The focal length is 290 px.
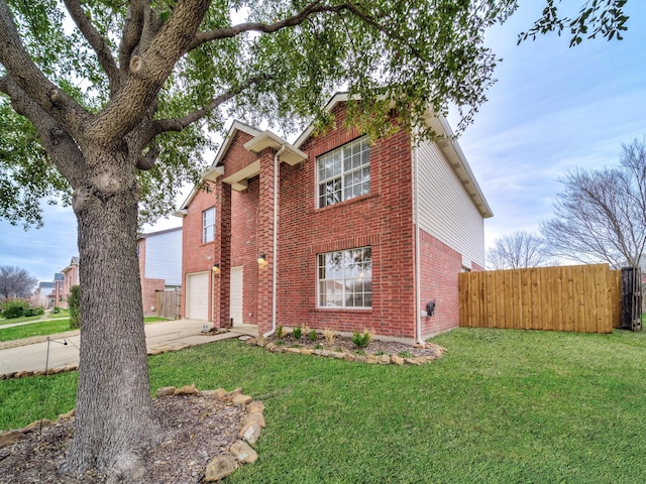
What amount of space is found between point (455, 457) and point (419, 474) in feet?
1.40

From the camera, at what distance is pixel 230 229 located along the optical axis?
416 inches

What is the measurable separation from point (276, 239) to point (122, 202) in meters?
5.65

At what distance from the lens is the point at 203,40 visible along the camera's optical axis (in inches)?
130

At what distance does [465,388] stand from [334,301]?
4.27 meters

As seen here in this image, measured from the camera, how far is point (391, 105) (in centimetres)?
653

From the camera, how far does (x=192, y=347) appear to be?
713cm

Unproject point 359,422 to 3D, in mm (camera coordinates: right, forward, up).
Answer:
(382, 3025, -1881)

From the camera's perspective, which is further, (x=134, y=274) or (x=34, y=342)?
(x=34, y=342)

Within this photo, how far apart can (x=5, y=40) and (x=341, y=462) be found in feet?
14.9

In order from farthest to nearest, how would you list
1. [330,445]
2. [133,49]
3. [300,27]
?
[300,27] → [133,49] → [330,445]

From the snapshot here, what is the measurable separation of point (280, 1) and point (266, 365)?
6.49 m

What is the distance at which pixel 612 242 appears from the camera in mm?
15578

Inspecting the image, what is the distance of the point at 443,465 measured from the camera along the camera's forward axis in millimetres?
2324

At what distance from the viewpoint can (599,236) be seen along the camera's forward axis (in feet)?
52.3

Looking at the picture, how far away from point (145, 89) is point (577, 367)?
703 centimetres

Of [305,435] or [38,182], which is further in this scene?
[38,182]

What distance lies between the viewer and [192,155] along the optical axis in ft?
24.8

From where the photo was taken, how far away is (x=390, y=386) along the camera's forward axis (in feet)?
13.2

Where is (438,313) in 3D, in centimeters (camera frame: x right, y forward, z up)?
(314, 792, -193)

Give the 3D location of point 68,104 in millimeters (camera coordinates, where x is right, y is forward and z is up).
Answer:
(-2304, 2635, 1246)

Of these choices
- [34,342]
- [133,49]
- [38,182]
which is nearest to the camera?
[133,49]
